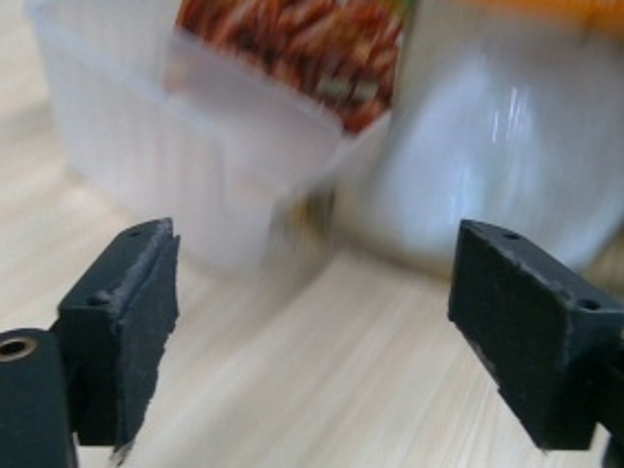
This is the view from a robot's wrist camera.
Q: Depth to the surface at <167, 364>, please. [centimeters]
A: 20.2
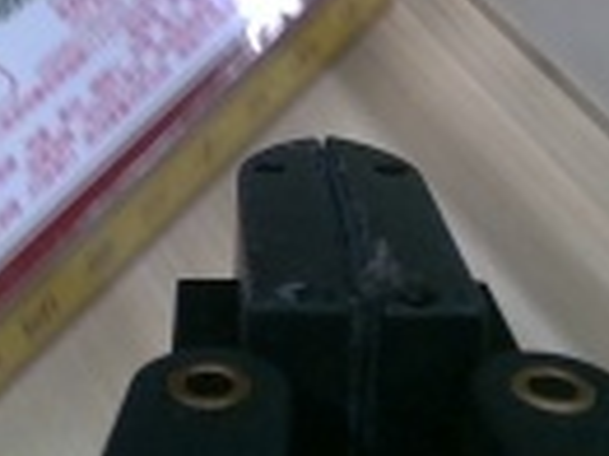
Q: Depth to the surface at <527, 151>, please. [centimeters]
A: 17.0
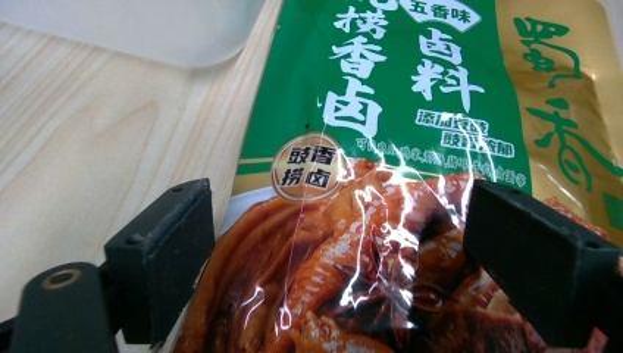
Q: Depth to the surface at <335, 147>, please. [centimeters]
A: 11.4
